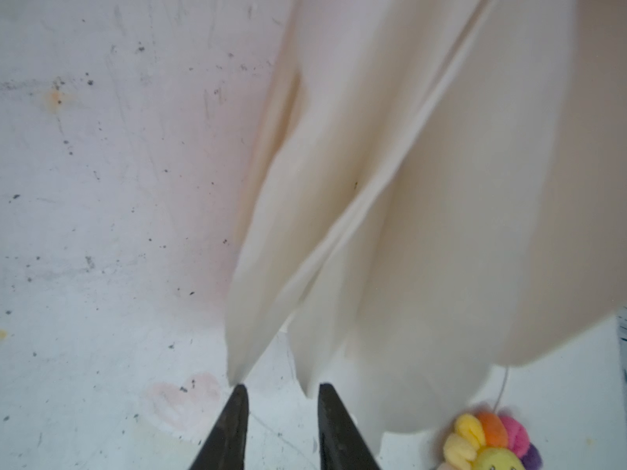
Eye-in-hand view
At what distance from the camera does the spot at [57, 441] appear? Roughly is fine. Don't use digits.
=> eleven centimetres
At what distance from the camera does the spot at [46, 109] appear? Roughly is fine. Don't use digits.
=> eleven centimetres
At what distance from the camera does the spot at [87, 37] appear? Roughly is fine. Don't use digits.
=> eleven centimetres
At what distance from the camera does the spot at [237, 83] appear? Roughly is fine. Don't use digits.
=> thirteen centimetres
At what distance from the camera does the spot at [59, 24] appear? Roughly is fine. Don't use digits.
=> eleven centimetres
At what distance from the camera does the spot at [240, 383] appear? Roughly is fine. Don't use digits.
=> thirteen centimetres
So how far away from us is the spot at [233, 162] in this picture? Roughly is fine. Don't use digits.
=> thirteen centimetres
